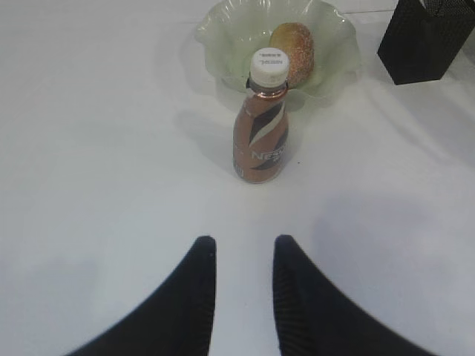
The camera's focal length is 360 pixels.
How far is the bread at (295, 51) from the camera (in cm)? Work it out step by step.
Actual size ≈ 8.3 cm
Endpoints: (283, 24), (309, 80)
Size in pixels = √((309 − 283)² + (80 − 24)²) = 62 px
Distance = focal length × actual size ÷ size in pixels = 360 × 8.3 ÷ 62 = 48.2 cm
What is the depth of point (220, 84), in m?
0.514
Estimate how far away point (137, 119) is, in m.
0.477
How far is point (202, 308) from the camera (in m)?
0.090
